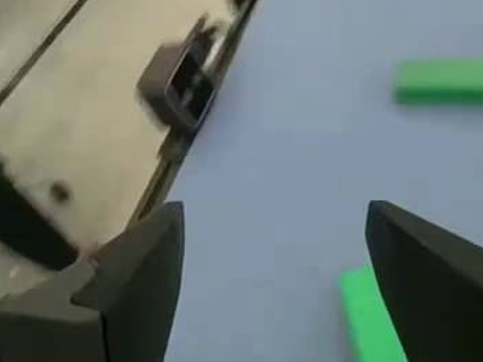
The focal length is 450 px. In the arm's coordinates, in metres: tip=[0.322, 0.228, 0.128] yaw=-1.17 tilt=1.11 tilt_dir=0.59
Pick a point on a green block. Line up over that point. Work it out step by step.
Green block: at (373, 333)
Where the gripper would land: (351, 349)
Offset right in the image ~ 0.011 m
Offset up in the image ~ 0.005 m
Image right, in the arm's axes = (cos(yaw), sin(yaw)) = (cos(-1.17), sin(-1.17)) = (0.390, -0.921)
Image up, in the arm's axes = (-sin(yaw), cos(yaw)) = (0.921, 0.390)
Move = offset right * image right + offset up * image up = 0.011 * (0.390, -0.921) + 0.005 * (0.921, 0.390) = (0.009, -0.008) m
Target = tip + move = (0.322, 0.228) + (0.009, -0.008) = (0.331, 0.220) m
Distance to move = sqrt(0.009**2 + (-0.008)**2) = 0.012 m
Lined up to begin with (within 0.02 m)? 0.012 < 0.02, so yes
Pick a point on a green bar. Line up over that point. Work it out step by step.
Green bar: at (468, 83)
Where the gripper would land: (351, 349)
Offset right in the image ~ 0.089 m
Offset up in the image ~ 0.134 m
Image right, in the arm's axes = (cos(yaw), sin(yaw)) = (cos(-1.17), sin(-1.17)) = (0.390, -0.921)
Image up, in the arm's axes = (-sin(yaw), cos(yaw)) = (0.921, 0.390)
Move = offset right * image right + offset up * image up = 0.089 * (0.390, -0.921) + 0.134 * (0.921, 0.390) = (0.158, -0.030) m
Target = tip + move = (0.322, 0.228) + (0.158, -0.030) = (0.480, 0.198) m
Distance to move = sqrt(0.158**2 + (-0.030)**2) = 0.161 m
Lined up to begin with (within 0.02 m)? 0.161 >= 0.02, so no
